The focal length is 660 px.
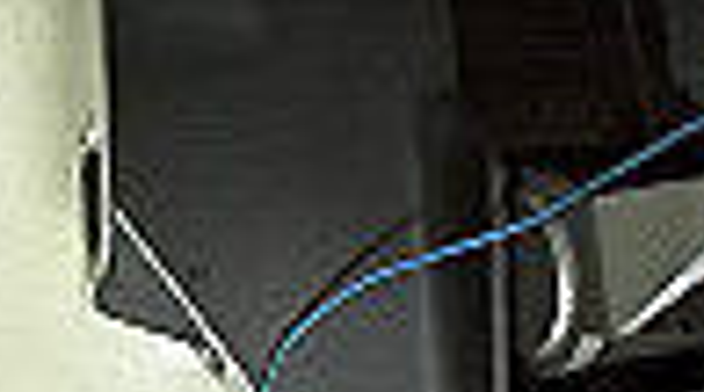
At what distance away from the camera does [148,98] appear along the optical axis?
1.291 ft

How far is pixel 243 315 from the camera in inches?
15.58

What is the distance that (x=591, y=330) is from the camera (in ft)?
1.229

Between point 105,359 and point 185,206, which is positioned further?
point 105,359

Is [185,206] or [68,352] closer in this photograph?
[185,206]

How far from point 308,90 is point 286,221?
0.273 ft

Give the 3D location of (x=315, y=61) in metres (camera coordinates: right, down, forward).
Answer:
(-0.023, -0.086, 0.415)

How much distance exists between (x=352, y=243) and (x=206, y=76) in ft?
0.446

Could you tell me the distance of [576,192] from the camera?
1.200 feet

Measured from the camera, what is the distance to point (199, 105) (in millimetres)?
400

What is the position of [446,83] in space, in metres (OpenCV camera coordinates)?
(0.063, -0.075, 0.432)

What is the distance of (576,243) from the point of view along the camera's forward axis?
14.73 inches

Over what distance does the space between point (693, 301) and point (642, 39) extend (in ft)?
0.798

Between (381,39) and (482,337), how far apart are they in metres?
0.201

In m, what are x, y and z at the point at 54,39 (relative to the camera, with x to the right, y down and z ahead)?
(-0.292, -0.154, 0.648)

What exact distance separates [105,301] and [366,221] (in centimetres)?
19.2

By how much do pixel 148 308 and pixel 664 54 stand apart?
43.5 centimetres

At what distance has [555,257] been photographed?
37.7 cm

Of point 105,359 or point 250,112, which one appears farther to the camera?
point 105,359

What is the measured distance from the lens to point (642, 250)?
0.365 meters

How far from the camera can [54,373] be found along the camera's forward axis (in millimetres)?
679
